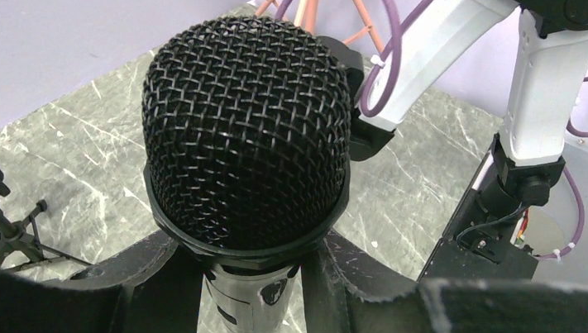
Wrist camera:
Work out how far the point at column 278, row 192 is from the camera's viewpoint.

~2.8 inches.

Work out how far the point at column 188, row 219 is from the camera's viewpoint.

~2.9 inches.

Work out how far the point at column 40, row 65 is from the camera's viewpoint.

~24.2 inches.

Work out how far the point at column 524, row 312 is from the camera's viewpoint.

~1.3 inches.

